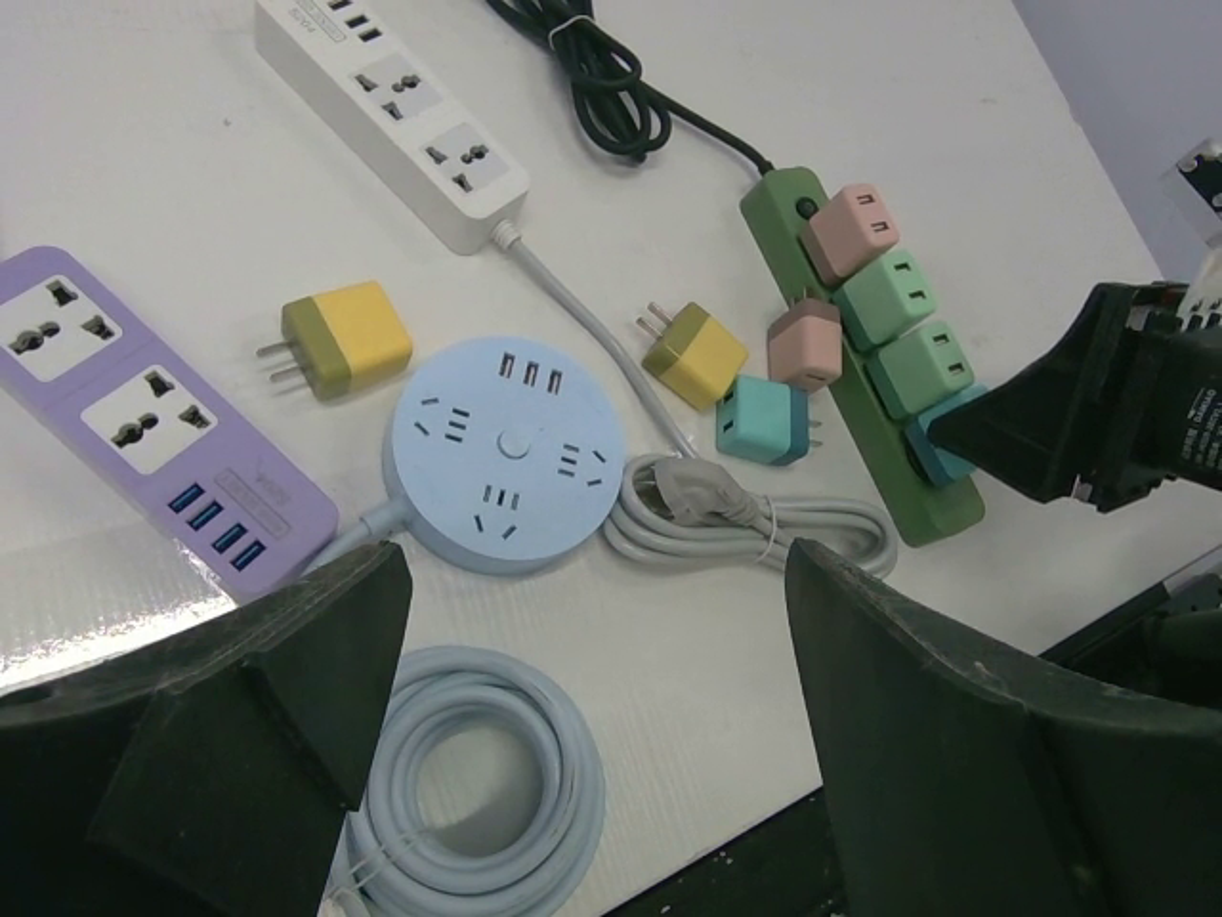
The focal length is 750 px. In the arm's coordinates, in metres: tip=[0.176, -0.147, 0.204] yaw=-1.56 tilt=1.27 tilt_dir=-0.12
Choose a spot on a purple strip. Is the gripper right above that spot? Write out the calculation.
Purple strip: pixel (134, 411)
Going straight down, the gripper lands at: (443, 643)
Offset right in the image ≈ -0.124 m
Offset up in the image ≈ 0.076 m
Image right, in the arm's axes = (cos(yaw), sin(yaw)) = (cos(-1.56), sin(-1.56)) = (0.011, -1.000)
Image up, in the arm's axes = (-sin(yaw), cos(yaw)) = (1.000, 0.011)
Move = offset right × image right + offset up × image up = -0.124 × (0.011, -1.000) + 0.076 × (1.000, 0.011) = (0.075, 0.125) m
New position = tip + move = (0.176, -0.147) + (0.075, 0.125) = (0.251, -0.022) m
Distance to move = √(0.075² + 0.125²) = 0.146 m
Lined up (within 0.02 m)? 0.146 ≥ 0.02, so no
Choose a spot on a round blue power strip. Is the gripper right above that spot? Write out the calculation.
Round blue power strip: pixel (508, 449)
Going straight down, the gripper lands at: (443, 643)
Offset right in the image ≈ 0.020 m
Offset up in the image ≈ 0.086 m
Image right, in the arm's axes = (cos(yaw), sin(yaw)) = (cos(-1.56), sin(-1.56)) = (0.011, -1.000)
Image up, in the arm's axes = (-sin(yaw), cos(yaw)) = (1.000, 0.011)
Move = offset right × image right + offset up × image up = 0.020 × (0.011, -1.000) + 0.086 × (1.000, 0.011) = (0.086, -0.019) m
New position = tip + move = (0.176, -0.147) + (0.086, -0.019) = (0.262, -0.166) m
Distance to move = √(0.086² + (-0.019)²) = 0.088 m
Lined up (within 0.02 m)? 0.088 ≥ 0.02, so no
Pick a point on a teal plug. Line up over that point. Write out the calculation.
Teal plug: pixel (930, 449)
Going straight down, the gripper lands at: (443, 643)
Offset right in the image ≈ 0.254 m
Offset up in the image ≈ 0.120 m
Image right, in the arm's axes = (cos(yaw), sin(yaw)) = (cos(-1.56), sin(-1.56)) = (0.011, -1.000)
Image up, in the arm's axes = (-sin(yaw), cos(yaw)) = (1.000, 0.011)
Move = offset right × image right + offset up × image up = 0.254 × (0.011, -1.000) + 0.120 × (1.000, 0.011) = (0.123, -0.253) m
New position = tip + move = (0.176, -0.147) + (0.123, -0.253) = (0.299, -0.400) m
Distance to move = √(0.123² + (-0.253)²) = 0.281 m
Already lined up (within 0.02 m)? 0.281 ≥ 0.02, so no
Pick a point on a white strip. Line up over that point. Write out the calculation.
White strip: pixel (394, 115)
Going straight down, the gripper lands at: (443, 643)
Offset right in the image ≈ -0.050 m
Offset up in the image ≈ 0.253 m
Image right, in the arm's axes = (cos(yaw), sin(yaw)) = (cos(-1.56), sin(-1.56)) = (0.011, -1.000)
Image up, in the arm's axes = (-sin(yaw), cos(yaw)) = (1.000, 0.011)
Move = offset right × image right + offset up × image up = -0.050 × (0.011, -1.000) + 0.253 × (1.000, 0.011) = (0.252, 0.053) m
New position = tip + move = (0.176, -0.147) + (0.252, 0.053) = (0.428, -0.094) m
Distance to move = √(0.252² + 0.053²) = 0.258 m
Already lined up (within 0.02 m)? 0.258 ≥ 0.02, so no
